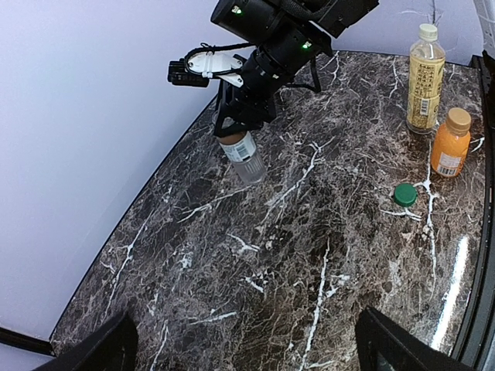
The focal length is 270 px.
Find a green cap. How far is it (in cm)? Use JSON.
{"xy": [406, 193], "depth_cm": 36.9}
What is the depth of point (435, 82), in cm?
32.9
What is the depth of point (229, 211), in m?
0.500
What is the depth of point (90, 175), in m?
0.547
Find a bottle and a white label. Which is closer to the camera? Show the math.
Bottle: pixel (427, 58), depth ≈ 30.5 cm
White label: pixel (237, 152), depth ≈ 44.8 cm
Depths: 30.5 < 44.8
Closer: bottle
